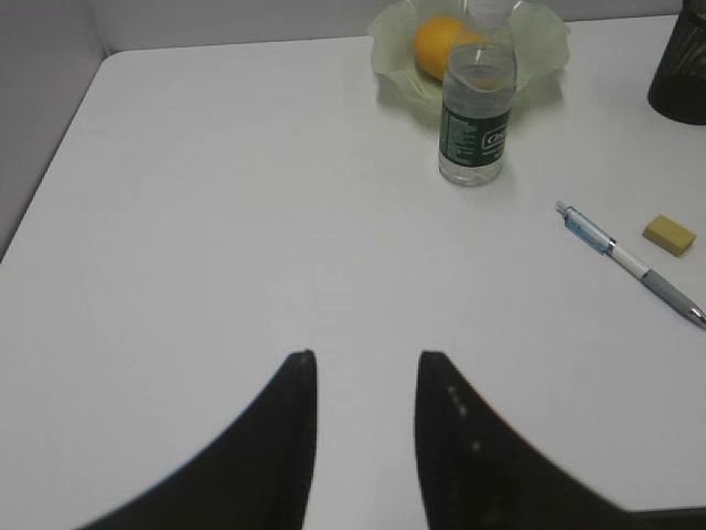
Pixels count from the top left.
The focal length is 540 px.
Is the blue-and-grey click pen on the left or right of the gripper as seen in the photo? Reply in plain English.
Answer:
Right, as far as I can tell.
alignment move for the bottle? Reply in plain English.
Answer:
10 centimeters right and 5 centimeters up, then it's aligned.
How far away along the pointing direction is the bottle from the gripper fingertips? Reply in plain English.
Answer:
Around 34 centimeters forward.
how far ahead of the gripper tips is the blue-and-grey click pen along its axis
Reply in plain English.
Answer:
Roughly 33 centimeters ahead of the tips.
Tell me the sideways offset of the small yellow eraser block relative to the end effector. Reply in plain English.
Answer:
Approximately 25 centimeters right.
